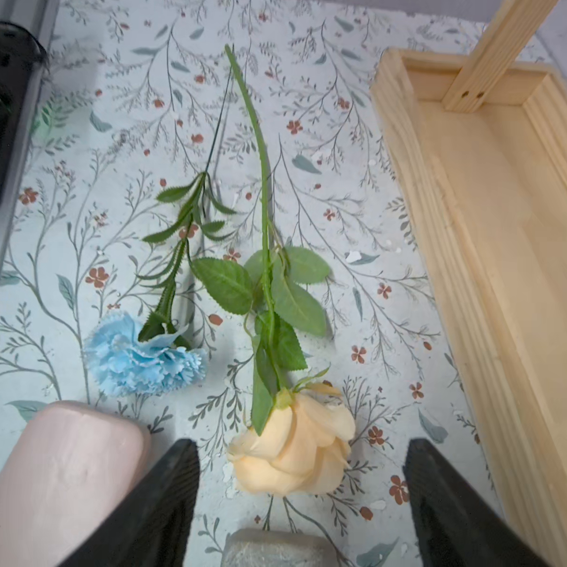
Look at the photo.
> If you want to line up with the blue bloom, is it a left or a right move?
Left.
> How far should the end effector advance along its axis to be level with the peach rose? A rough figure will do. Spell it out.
Five centimetres.
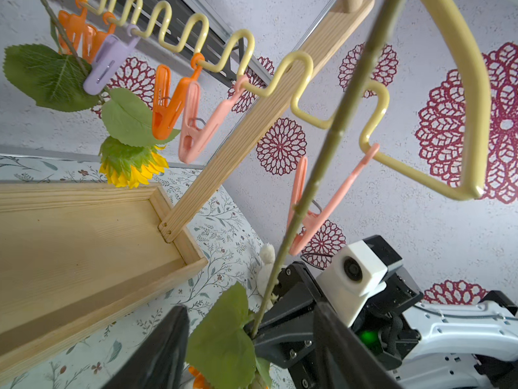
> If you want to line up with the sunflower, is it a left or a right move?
Left.
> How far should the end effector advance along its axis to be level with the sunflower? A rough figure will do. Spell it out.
Twenty centimetres.
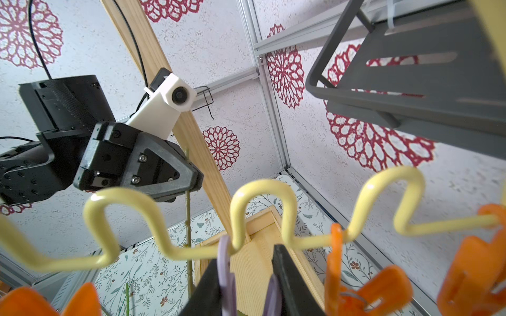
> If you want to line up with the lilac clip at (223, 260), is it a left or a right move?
Left.
